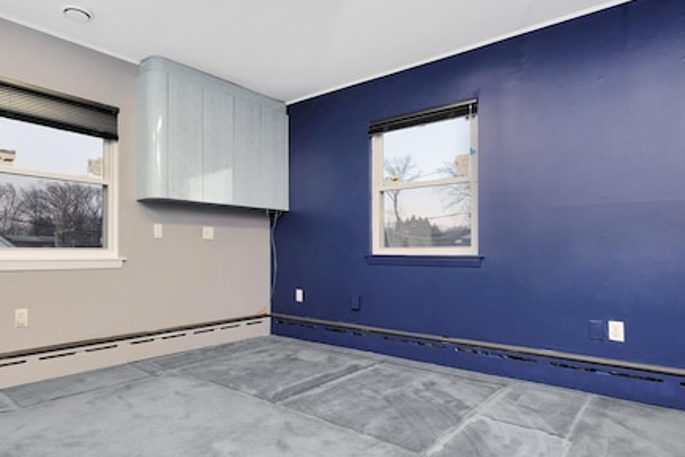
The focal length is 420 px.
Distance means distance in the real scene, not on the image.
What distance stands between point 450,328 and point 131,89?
323 centimetres

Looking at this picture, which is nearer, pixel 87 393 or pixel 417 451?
pixel 417 451

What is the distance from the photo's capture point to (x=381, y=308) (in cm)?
380

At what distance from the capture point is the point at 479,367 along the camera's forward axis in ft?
10.8

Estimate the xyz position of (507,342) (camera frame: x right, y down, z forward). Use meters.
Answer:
(1.17, 0.84, 3.19)

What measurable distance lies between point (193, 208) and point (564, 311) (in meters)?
3.05

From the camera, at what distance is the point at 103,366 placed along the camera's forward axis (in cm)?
296

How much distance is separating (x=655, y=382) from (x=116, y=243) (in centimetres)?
376

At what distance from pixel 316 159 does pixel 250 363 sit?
6.90 feet

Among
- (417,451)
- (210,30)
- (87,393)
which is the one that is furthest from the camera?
(210,30)

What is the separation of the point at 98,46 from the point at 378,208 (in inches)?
104

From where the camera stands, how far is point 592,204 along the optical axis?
9.79 ft

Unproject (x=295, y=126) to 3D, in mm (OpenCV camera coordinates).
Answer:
(-520, -1071, 4472)

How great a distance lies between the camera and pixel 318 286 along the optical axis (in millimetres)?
4199

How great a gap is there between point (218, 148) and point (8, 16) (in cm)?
171

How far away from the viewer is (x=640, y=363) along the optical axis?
9.04 ft

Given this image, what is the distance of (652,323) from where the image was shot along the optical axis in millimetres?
2749

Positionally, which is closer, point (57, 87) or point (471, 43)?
point (57, 87)

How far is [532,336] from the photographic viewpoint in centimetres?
311

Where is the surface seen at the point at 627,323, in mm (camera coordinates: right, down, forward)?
(1724, 597, 2818)

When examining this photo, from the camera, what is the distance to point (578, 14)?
3068mm

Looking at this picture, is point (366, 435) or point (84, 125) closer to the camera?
point (366, 435)

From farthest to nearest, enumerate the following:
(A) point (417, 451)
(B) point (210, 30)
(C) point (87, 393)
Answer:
(B) point (210, 30) → (C) point (87, 393) → (A) point (417, 451)
